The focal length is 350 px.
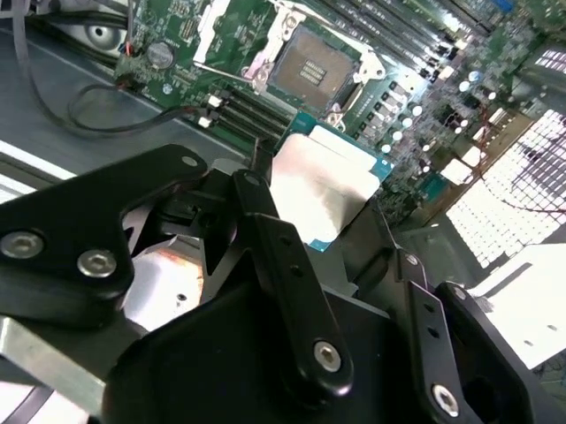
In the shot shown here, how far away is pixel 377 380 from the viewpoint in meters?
0.07

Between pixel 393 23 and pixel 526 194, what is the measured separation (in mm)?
160

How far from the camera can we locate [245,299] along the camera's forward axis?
0.08 metres

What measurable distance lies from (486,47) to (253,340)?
307mm

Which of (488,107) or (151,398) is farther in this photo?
(488,107)

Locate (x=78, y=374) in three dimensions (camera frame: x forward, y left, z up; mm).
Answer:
(58, 34, -28)

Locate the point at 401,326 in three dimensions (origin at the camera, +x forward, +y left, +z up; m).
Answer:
(0.088, -0.030, -0.029)

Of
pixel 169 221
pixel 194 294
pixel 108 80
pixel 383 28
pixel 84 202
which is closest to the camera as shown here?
pixel 84 202

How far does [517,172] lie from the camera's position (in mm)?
263

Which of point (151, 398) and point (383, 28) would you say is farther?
point (383, 28)

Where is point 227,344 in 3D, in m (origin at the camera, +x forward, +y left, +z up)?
(0.065, 0.010, -0.025)

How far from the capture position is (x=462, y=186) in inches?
12.22

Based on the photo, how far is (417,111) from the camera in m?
0.29

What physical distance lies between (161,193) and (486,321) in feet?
0.33

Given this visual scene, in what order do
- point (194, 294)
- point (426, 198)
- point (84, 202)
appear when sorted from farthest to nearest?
point (194, 294)
point (426, 198)
point (84, 202)

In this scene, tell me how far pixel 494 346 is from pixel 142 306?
14.52 inches

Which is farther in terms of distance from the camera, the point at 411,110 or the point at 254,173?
the point at 411,110

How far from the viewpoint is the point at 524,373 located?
0.09 meters

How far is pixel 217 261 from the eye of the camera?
10.8cm

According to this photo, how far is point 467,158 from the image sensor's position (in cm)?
29.6

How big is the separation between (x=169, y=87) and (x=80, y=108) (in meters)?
0.08

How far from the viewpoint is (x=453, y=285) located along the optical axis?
0.12 metres

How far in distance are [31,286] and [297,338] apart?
47mm
